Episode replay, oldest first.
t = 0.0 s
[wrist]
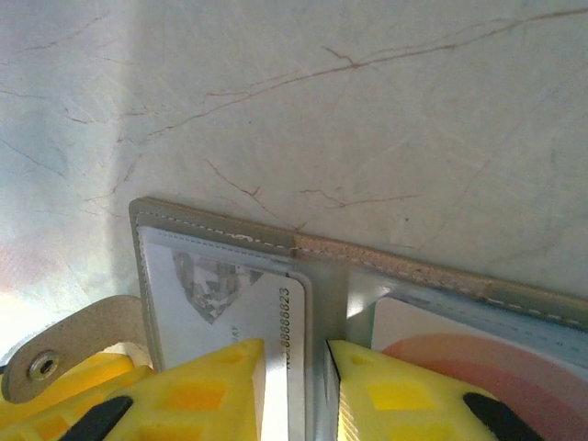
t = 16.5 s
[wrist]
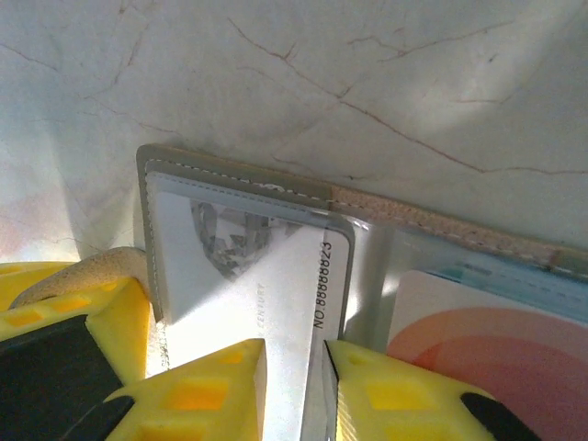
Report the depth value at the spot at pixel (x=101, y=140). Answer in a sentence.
The distance from the camera to the spot at pixel (x=101, y=140) is 117 millimetres.
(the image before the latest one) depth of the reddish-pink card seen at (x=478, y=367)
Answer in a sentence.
Seen from the camera, the reddish-pink card seen at (x=478, y=367) lies at a depth of 76 millimetres.
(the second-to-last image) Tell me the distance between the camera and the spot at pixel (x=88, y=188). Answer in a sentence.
The camera depth at the spot at pixel (x=88, y=188) is 127 millimetres.
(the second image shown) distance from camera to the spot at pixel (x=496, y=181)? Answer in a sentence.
The estimated depth of the spot at pixel (x=496, y=181) from the camera is 65 millimetres.
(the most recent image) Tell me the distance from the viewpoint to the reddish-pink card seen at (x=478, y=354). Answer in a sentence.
Measured from the camera, the reddish-pink card seen at (x=478, y=354) is 69 millimetres away.
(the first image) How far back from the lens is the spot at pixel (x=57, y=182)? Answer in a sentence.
From the look of it, the spot at pixel (x=57, y=182) is 135 millimetres from the camera.
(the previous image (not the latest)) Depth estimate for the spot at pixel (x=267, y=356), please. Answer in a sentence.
Looking through the camera, the spot at pixel (x=267, y=356) is about 104 millimetres away.
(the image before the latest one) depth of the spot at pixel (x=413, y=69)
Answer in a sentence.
The depth of the spot at pixel (x=413, y=69) is 66 millimetres.
